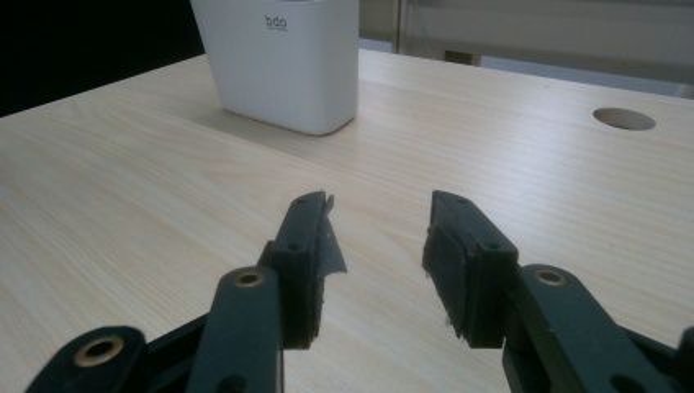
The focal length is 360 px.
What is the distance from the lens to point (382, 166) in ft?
0.918

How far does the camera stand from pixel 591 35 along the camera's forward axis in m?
1.276

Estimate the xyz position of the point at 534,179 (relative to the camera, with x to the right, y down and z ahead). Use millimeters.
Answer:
(137, -12, 257)

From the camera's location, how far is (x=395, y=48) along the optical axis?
1675 mm

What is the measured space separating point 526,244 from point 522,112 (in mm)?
190

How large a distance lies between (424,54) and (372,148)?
1.622 m

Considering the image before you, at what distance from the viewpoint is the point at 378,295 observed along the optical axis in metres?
0.183

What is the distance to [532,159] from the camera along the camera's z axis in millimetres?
278

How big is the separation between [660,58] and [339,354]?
1.603 metres

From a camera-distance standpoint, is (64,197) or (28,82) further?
(28,82)

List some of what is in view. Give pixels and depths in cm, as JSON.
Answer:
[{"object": "white holder", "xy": [282, 63], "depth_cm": 28.6}]

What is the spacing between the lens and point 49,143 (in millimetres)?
330

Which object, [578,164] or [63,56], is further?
[63,56]

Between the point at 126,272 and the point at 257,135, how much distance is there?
0.549ft

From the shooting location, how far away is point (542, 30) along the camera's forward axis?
4.422ft

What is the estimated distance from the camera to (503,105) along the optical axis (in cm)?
36.1

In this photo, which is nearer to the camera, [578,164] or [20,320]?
[20,320]

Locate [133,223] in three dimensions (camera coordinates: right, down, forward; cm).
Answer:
(-14.2, 1.8, 23.7)
